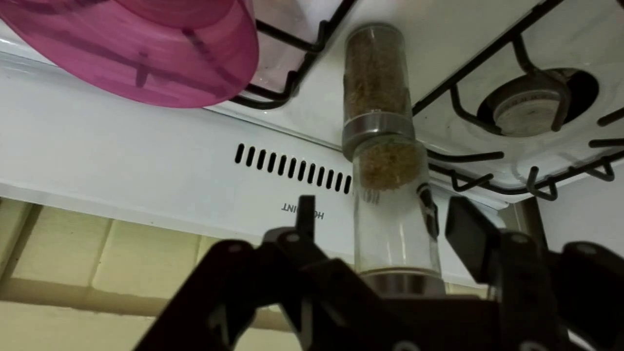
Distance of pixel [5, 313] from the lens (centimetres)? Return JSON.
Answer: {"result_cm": 26.6}
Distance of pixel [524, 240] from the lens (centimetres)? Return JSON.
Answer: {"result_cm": 12.1}
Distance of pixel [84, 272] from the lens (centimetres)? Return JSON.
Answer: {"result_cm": 30.4}
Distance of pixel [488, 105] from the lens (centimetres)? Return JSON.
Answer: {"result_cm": 34.1}
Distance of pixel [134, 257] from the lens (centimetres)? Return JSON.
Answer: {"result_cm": 32.5}
